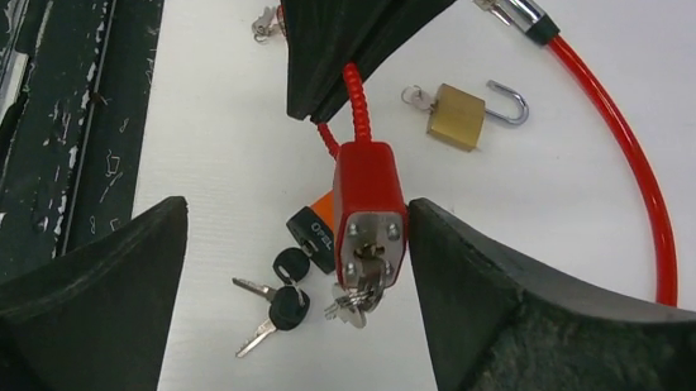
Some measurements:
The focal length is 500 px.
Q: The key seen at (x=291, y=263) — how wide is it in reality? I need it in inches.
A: The width across the key seen at (x=291, y=263) works out to 1 in.
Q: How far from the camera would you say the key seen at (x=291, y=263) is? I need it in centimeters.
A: Along the camera's viewing axis, the key seen at (x=291, y=263) is 33 cm out.
